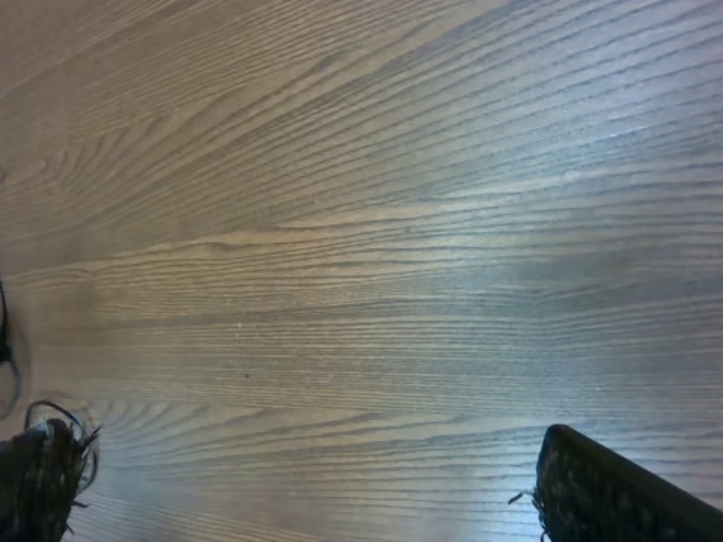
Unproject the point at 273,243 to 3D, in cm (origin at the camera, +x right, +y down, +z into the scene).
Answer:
(-7.6, -2.4, 41.3)

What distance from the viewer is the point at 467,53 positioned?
33.2 centimetres

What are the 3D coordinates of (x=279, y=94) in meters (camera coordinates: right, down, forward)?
(-0.067, -0.144, 0.390)

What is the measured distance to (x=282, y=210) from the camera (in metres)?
0.405

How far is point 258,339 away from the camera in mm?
435

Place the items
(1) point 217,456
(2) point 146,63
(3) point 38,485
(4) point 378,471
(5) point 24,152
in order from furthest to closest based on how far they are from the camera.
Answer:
(5) point 24,152
(1) point 217,456
(2) point 146,63
(4) point 378,471
(3) point 38,485

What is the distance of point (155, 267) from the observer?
472mm

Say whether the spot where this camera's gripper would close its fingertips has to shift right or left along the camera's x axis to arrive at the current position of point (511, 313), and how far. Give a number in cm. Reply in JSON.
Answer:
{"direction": "right", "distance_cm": 11.1}

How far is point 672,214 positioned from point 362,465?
0.289m

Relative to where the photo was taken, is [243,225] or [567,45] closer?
[567,45]

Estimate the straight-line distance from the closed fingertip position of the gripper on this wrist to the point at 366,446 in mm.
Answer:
332

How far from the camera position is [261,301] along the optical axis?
427mm

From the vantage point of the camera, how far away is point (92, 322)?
52.1cm

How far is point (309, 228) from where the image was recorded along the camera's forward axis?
1.305ft

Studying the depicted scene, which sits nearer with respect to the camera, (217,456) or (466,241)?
(466,241)

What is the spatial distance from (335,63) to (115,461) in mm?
493

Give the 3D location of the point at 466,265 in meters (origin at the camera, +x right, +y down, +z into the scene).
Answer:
(0.073, -0.004, 0.354)

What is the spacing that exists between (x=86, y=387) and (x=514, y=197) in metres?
0.506

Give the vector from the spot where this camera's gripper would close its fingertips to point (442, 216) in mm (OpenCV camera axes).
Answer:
(66, -74, 261)

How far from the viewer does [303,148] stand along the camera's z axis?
0.389 meters

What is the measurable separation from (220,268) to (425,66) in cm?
24.2

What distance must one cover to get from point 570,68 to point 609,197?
8.3 cm

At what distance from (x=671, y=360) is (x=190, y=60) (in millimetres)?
429

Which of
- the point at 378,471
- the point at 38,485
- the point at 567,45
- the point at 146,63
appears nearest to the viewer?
the point at 38,485

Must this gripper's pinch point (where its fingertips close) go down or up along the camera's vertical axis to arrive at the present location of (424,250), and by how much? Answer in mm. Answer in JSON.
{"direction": "up", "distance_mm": 49}

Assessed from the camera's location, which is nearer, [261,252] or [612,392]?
[612,392]

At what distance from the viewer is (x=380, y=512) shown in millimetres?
412
